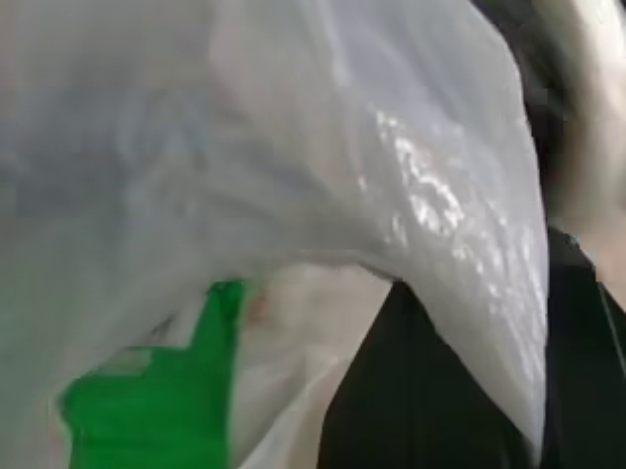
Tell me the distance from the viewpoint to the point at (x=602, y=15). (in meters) around 0.127 m
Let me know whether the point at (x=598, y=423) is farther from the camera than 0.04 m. yes
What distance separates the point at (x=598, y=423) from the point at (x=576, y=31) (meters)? around 0.086 m
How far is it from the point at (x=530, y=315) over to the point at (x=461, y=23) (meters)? around 0.028 m
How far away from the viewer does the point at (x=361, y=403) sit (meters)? around 0.062 m
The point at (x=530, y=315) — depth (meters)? around 0.063 m
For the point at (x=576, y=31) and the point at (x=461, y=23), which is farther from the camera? the point at (x=576, y=31)
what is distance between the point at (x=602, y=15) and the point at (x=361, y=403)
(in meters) around 0.093 m
